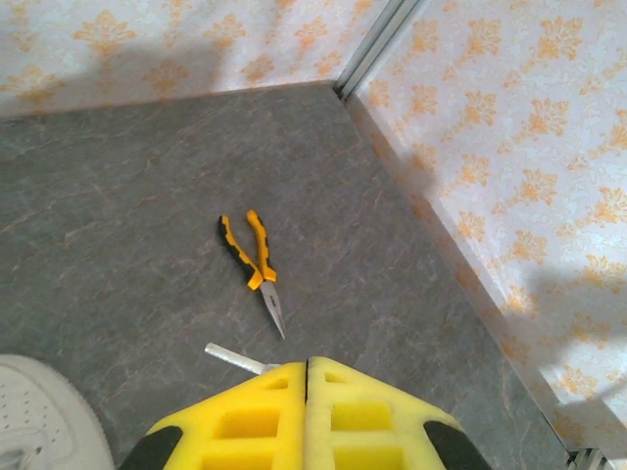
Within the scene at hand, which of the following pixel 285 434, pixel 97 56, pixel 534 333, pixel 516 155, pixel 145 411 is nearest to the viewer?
pixel 285 434

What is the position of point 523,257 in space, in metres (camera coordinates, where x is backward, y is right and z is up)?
(-0.590, 0.331, -0.033)

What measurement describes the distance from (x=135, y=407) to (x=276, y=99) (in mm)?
472

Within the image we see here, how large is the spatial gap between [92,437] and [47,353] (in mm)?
90

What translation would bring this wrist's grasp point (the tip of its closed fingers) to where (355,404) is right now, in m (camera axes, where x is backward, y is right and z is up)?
(0.022, 0.007, 0.003)

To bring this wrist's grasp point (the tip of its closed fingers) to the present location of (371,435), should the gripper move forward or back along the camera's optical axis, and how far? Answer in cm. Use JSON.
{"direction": "back", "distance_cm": 3.4}

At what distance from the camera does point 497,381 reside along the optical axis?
561mm

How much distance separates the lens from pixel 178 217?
0.45 metres

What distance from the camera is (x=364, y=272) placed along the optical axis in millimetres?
538

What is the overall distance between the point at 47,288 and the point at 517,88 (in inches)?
24.04

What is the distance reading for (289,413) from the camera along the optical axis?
2.64 inches

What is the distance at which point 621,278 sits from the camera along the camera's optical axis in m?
0.50

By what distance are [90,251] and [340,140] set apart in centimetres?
40.9

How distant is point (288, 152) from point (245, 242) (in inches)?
6.79

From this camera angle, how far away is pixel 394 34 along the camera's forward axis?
62.0 centimetres

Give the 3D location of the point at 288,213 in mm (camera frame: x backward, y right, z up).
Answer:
(-525, -27, 30)

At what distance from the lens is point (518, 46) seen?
1.656 ft

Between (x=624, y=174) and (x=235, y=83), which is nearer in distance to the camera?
(x=624, y=174)

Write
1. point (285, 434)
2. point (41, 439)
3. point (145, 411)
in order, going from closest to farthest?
point (285, 434)
point (41, 439)
point (145, 411)

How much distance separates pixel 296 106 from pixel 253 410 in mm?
606

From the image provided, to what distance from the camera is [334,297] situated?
0.50m

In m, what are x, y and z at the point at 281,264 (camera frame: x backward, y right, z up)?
(-0.485, -0.034, -0.036)

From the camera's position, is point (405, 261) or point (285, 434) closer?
point (285, 434)

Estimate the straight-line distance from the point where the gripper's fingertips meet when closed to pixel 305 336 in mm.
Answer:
372

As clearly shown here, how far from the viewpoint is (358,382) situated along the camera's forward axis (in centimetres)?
7.7

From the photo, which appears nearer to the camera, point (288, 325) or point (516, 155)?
point (288, 325)

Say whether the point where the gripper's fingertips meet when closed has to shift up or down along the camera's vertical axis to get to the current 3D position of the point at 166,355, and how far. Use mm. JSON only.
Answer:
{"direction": "down", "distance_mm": 84}
